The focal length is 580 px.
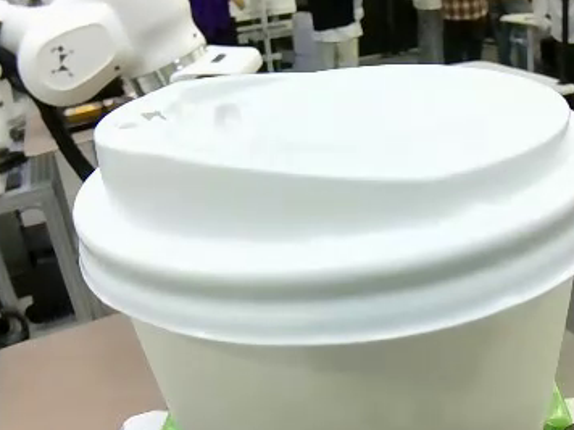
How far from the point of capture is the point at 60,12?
480 mm

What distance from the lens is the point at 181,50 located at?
54.4 centimetres

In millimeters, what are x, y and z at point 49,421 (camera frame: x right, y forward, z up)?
(-324, 715, -276)

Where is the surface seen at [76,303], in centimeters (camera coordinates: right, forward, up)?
(-86.4, 228.5, -36.1)

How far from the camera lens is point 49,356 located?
2.790ft

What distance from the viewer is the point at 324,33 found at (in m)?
4.206

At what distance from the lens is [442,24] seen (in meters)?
4.534

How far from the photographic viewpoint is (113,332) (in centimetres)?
89.4

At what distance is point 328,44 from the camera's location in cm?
421.2

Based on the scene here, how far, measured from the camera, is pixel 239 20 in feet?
15.941

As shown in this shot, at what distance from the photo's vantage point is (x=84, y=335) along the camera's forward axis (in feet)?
2.934
